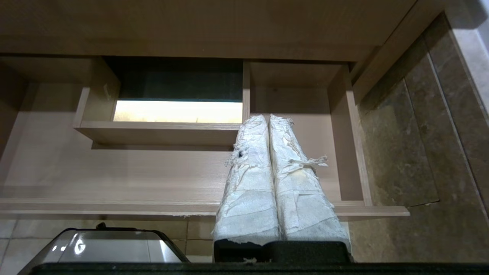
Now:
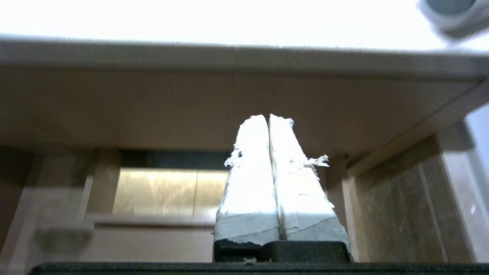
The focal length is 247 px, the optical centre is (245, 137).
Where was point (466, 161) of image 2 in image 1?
[478, 34]
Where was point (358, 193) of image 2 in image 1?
[362, 119]
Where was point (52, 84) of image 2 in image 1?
out of view
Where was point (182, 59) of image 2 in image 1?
out of view
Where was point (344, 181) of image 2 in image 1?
[348, 92]
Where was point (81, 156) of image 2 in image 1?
[77, 82]
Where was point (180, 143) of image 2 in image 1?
[179, 37]
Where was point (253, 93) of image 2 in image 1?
out of view
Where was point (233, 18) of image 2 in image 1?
out of view
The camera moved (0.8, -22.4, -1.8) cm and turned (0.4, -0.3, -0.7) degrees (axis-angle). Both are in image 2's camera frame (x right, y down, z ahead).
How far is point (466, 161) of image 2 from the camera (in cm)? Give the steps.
Match in image 1: (478, 34)
Lens distortion: small
Without the rotation = (478, 34) rotated by (-0.4, 0.3, 0.7) degrees = (481, 38)
Disparity in y = 38 - 161 = -123 px
Pixels from centre = 38 - 137 = -99 px
Depth = (focal length * move down - pixels from centre * move ahead) / disparity = (247 * (-22.4) - (-99) * (-1.8)) / (-123) = (-5532.8 - 178.2) / (-123) = -5711 / (-123) = 46.4 cm
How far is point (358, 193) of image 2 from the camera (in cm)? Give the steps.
Match in image 1: (362, 119)
Lens distortion: small
Without the rotation = (362, 119) rotated by (-0.4, 0.3, 0.7) degrees = (364, 122)
Disparity in y = 122 - 193 = -71 px
Pixels from centre = 122 - 137 = -15 px
Depth = (focal length * move down - pixels from centre * move ahead) / disparity = (247 * (-22.4) - (-15) * (-1.8)) / (-71) = (-5532.8 - 27) / (-71) = -5559.8 / (-71) = 78.3 cm
